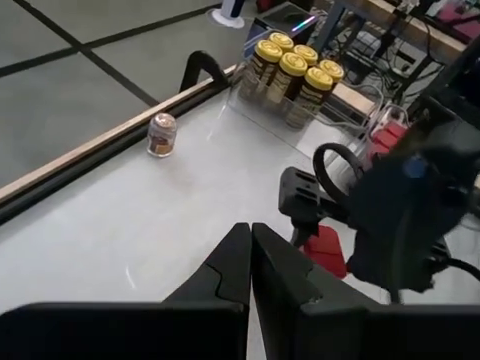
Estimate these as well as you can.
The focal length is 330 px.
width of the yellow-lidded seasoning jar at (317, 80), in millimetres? 48 millimetres
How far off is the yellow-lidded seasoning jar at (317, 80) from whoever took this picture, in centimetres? 55.4 centimetres
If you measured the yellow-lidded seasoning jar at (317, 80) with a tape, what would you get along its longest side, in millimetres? 111 millimetres
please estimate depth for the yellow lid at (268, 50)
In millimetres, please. 568 millimetres
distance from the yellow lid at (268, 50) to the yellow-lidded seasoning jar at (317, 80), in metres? 0.101 metres
